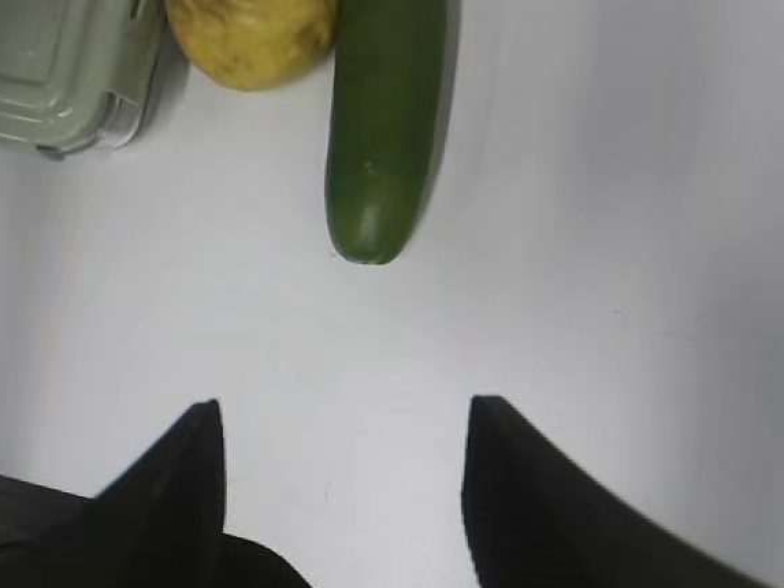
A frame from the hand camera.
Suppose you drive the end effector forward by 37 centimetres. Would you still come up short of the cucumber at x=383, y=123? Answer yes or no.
no
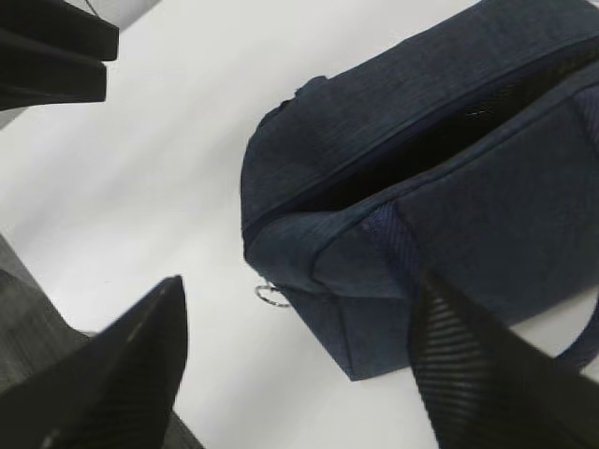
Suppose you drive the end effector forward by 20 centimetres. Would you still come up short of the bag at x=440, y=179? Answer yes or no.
no
